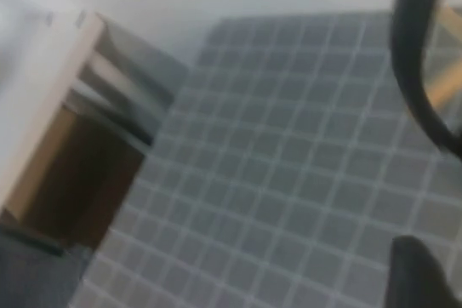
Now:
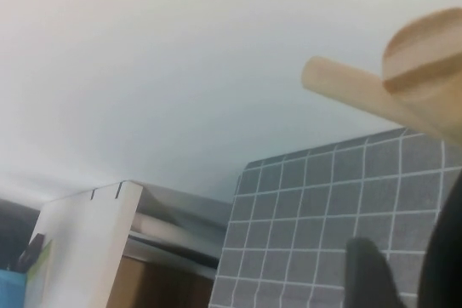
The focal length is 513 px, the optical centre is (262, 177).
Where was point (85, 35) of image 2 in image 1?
out of view
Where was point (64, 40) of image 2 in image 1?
out of view
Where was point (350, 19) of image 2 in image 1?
out of view
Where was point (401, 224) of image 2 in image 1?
[344, 89]
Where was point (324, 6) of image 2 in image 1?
out of view
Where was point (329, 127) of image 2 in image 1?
out of view
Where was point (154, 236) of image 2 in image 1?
[102, 76]
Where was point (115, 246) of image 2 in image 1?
[68, 69]
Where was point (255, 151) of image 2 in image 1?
[233, 7]
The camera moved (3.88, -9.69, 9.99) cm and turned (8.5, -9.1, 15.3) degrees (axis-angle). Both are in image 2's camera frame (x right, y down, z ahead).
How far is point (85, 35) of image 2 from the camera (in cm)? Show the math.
Same point in image 1: out of view, so can't triangulate
Depth by eye ≈ 48.7 cm
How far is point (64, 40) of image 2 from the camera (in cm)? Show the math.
Same point in image 1: out of view, so can't triangulate
Depth by eye ≈ 50.3 cm
